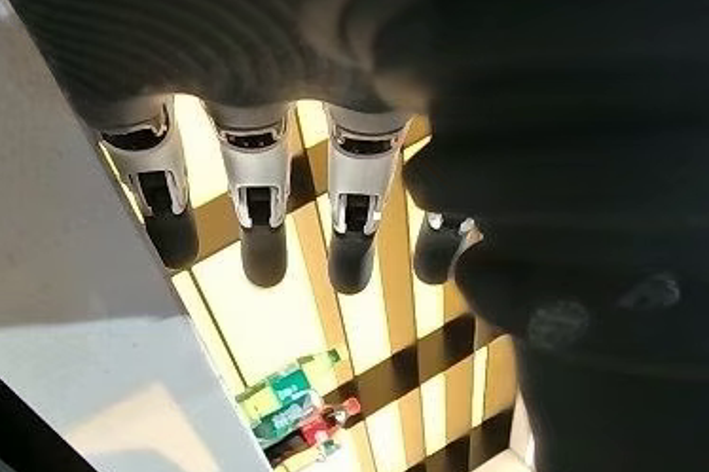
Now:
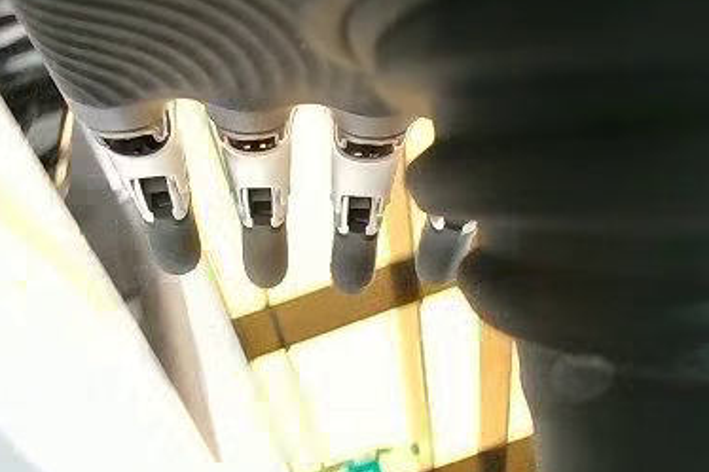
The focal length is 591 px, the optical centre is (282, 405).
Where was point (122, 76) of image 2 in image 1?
on the gripper
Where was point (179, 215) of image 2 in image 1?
on the gripper
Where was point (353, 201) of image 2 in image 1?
on the gripper
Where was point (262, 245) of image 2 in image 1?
on the gripper
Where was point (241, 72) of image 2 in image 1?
on the gripper
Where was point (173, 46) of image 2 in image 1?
on the gripper
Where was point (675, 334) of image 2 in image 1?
on the gripper
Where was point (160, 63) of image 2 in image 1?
on the gripper
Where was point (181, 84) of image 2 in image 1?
on the gripper
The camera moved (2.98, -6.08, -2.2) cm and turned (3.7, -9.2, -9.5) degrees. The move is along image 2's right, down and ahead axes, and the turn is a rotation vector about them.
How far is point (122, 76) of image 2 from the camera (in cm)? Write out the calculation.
In image 1: it moves with the camera, so can't triangulate
Depth ≈ 7.7 cm
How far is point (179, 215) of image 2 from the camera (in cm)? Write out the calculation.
In image 1: it moves with the camera, so can't triangulate
Depth ≈ 14.3 cm
